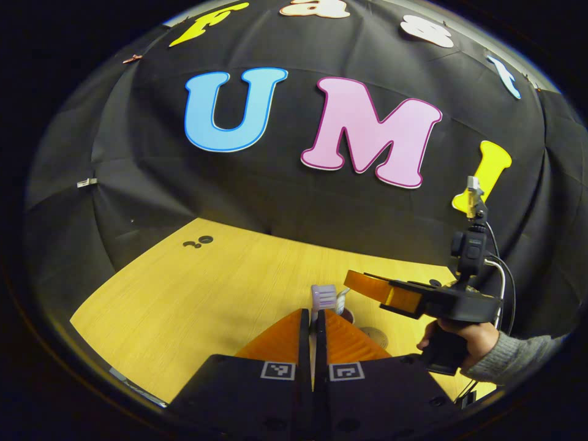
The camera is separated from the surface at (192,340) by 27.9 cm.
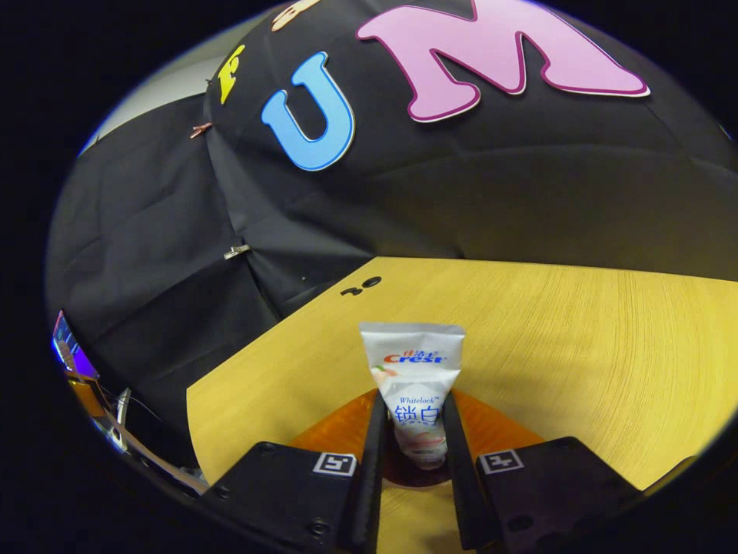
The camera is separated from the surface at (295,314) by 67.0 cm.
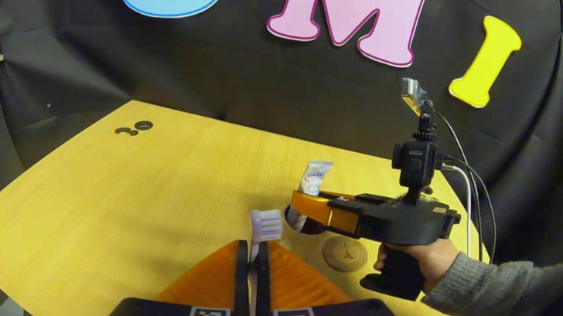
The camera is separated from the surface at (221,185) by 49.7 cm.
